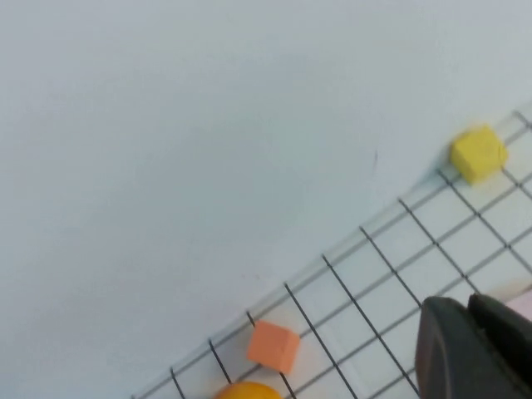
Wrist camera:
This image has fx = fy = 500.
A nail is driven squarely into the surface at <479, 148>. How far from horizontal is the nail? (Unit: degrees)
86°
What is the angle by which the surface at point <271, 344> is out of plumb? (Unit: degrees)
87°
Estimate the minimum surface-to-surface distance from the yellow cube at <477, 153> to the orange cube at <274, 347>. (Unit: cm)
23.9 centimetres
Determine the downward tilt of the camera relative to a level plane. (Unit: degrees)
58°
